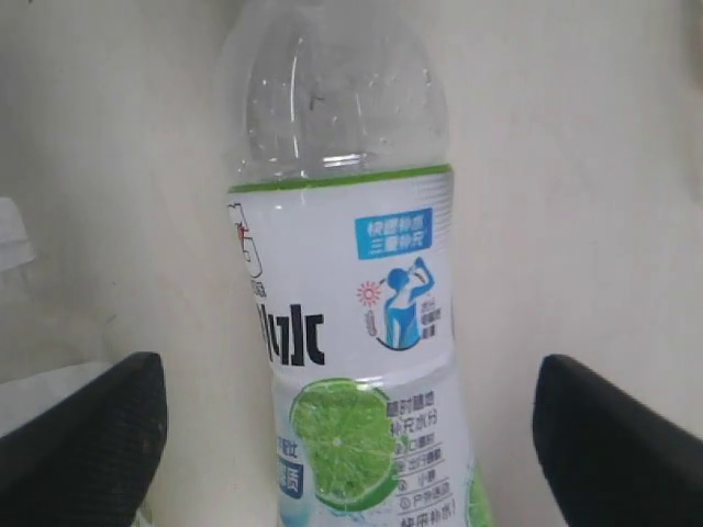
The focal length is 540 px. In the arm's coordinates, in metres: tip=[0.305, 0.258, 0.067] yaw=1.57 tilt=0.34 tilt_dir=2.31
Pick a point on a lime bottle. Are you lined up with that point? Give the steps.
Lime bottle: pixel (347, 309)
Going straight down, the gripper lands at: (334, 363)
Error right in the image ≈ 0.003 m
Error up in the image ≈ 0.015 m
Image right, in the arm's axes = (cos(yaw), sin(yaw)) = (cos(1.57), sin(1.57)) = (0.001, 1.000)
Image up, in the arm's axes = (-sin(yaw), cos(yaw)) = (-1.000, 0.001)
Move = error right × image right + error up × image up = 0.003 × (0.001, 1.000) + 0.015 × (-1.000, 0.001) = (-0.015, 0.003) m
New position = tip + move = (0.305, 0.258) + (-0.015, 0.003) = (0.290, 0.261) m
Distance to move = √((-0.015)² + 0.003²) = 0.015 m
Lined up (within 0.02 m)? 0.015 < 0.02, so yes
